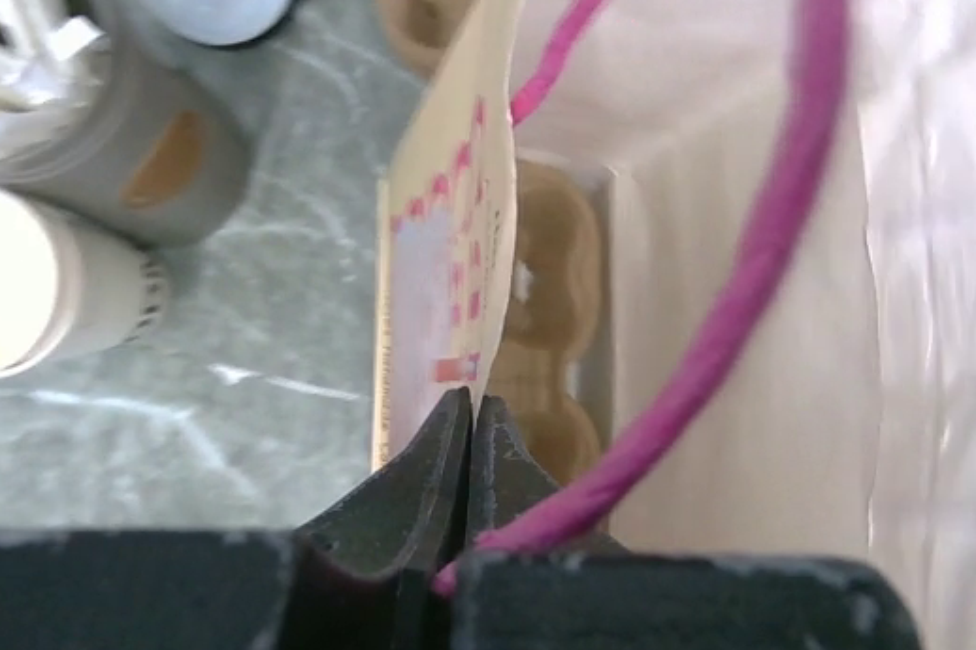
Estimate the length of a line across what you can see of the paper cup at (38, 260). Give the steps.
Real span ~ 7.2 cm
Endpoints: (38, 204), (38, 362)
Span in pixels = 362 - 204 = 158 px
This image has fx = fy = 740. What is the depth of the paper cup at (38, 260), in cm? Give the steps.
Depth = focal length * real span / span in pixels = 740 * 7.2 / 158 = 33.7 cm
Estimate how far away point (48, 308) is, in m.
0.324
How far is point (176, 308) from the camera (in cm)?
45.0
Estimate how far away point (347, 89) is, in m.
0.462
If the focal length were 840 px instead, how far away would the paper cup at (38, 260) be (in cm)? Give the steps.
Depth = focal length * real span / span in pixels = 840 * 7.2 / 158 = 38.3 cm
